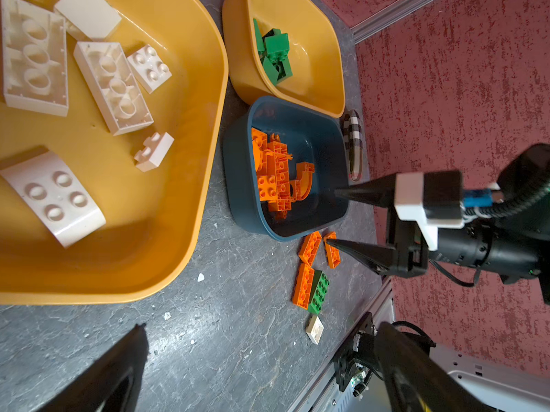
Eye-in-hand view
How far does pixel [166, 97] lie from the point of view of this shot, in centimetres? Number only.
23.6
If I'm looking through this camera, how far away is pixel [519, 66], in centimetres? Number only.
55.5
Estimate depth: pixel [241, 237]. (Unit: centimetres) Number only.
31.2
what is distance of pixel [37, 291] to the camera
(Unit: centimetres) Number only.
11.6
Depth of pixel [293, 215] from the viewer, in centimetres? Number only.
39.7
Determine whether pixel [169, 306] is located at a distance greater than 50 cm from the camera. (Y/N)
N
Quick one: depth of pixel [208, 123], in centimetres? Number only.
21.5
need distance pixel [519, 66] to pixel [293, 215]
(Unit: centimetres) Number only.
62.8
